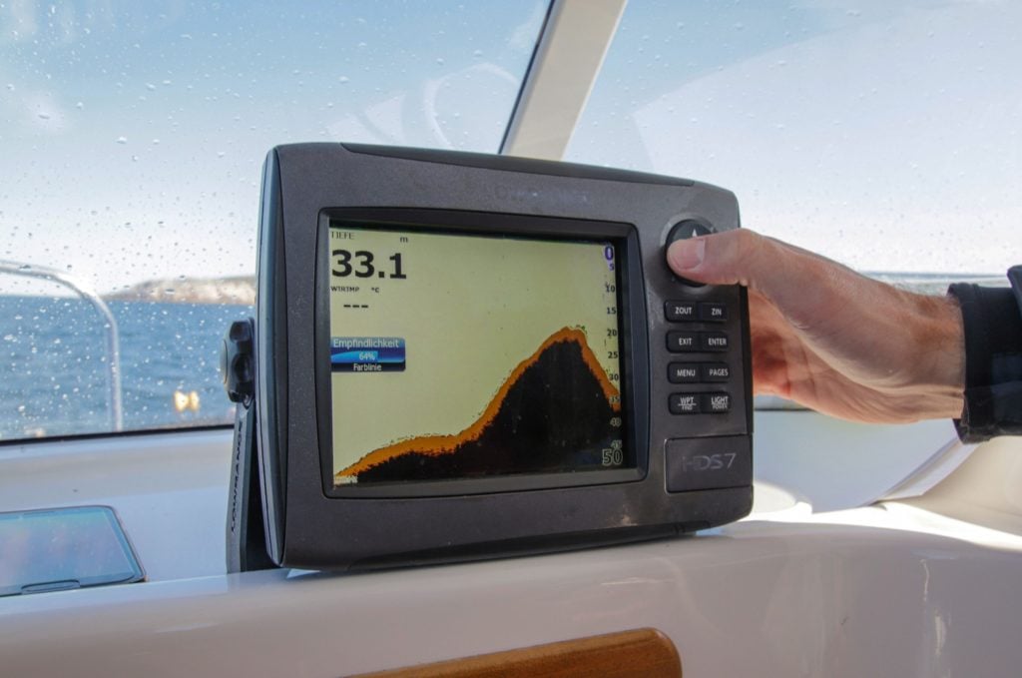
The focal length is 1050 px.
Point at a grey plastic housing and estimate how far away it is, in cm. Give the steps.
Position in the image: (508, 499)
Opposite edges: (258, 328), (750, 400)
Span in pixels = √((750 − 258)² + (400 − 328)²) = 497 px
True span ≈ 24.2 cm
Distance from the camera = focal length × true span / span in pixels = 1050 × 24.2 / 497 = 51.1 cm
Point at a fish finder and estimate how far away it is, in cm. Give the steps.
Position in the image: (480, 360)
Opposite edges: (223, 368), (747, 351)
Span in pixels = √((747 − 223)² + (368 − 351)²) = 524 px
True span ≈ 26.0 cm
Distance from the camera = focal length × true span / span in pixels = 1050 × 26.0 / 524 = 52.1 cm
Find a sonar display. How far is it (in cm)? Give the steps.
Position in the image: (472, 355)
Opposite edges: (331, 343), (620, 368)
Span in pixels = √((620 − 331)² + (368 − 343)²) = 290 px
True span ≈ 14.3 cm
Distance from the camera = focal length × true span / span in pixels = 1050 × 14.3 / 290 = 51.8 cm
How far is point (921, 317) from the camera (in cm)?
64.0
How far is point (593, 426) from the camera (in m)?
0.543
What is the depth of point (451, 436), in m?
0.510
